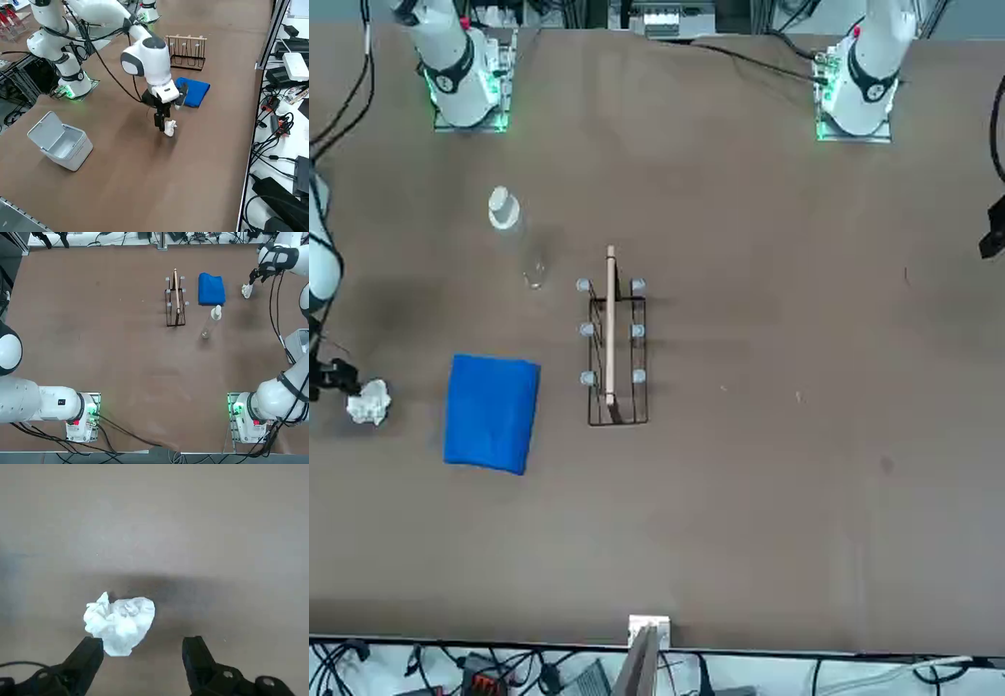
* **the spot at x=272, y=574 z-depth:** 0.242 m
* **the spot at x=169, y=630 → the used tissue at x=120, y=624 length:** 0.064 m
* **the spot at x=153, y=476 camera range:** 0.223 m
* **depth at the used tissue at x=120, y=624:** 0.225 m
* **the spot at x=66, y=553 to the spot at x=202, y=622 dist:** 0.192 m
